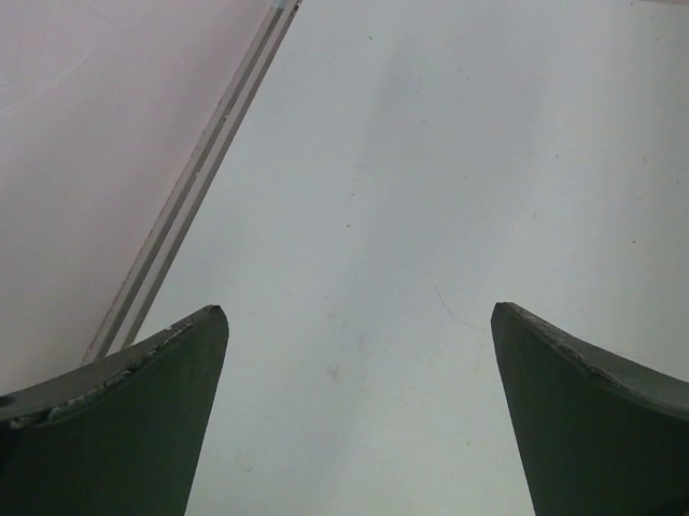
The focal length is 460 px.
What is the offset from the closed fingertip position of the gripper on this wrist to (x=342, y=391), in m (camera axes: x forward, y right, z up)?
(0.202, -0.005, -0.082)

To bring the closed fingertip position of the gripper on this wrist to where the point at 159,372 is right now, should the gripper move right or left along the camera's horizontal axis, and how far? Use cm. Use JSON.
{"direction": "left", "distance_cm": 4.5}

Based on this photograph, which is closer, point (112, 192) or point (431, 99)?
point (112, 192)

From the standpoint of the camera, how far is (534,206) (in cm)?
39.5

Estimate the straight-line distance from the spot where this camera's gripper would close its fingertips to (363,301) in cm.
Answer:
23.1

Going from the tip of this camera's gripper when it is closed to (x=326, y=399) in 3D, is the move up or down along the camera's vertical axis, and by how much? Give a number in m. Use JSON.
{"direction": "down", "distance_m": 0.088}

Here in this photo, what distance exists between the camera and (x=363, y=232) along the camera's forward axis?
0.41 m

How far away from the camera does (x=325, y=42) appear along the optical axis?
509 millimetres

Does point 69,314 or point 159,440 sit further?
point 69,314

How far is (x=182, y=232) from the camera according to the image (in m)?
0.44

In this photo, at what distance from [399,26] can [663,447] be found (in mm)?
526

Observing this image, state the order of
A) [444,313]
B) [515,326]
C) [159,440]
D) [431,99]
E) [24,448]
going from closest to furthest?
[24,448]
[159,440]
[515,326]
[444,313]
[431,99]

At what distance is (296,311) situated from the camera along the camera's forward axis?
0.38 metres

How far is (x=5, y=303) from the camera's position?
35.2 centimetres

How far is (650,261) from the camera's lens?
362mm

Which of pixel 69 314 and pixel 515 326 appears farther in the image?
pixel 69 314

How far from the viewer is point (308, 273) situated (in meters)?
0.40

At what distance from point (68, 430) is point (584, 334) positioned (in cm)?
35.6

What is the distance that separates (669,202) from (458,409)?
254mm

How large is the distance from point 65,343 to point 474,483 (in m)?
0.36

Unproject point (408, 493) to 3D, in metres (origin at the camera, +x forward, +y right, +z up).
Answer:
(0.317, 0.044, -0.163)

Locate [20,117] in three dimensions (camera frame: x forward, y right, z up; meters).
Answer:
(0.330, -0.226, 0.098)

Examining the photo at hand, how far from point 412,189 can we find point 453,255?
73 mm

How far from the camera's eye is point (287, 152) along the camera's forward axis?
452 millimetres

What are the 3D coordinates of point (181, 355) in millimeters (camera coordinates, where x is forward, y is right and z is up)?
(114, -39, -24)

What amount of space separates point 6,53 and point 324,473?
1.168 ft

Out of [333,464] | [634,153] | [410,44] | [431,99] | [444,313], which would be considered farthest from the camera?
[410,44]
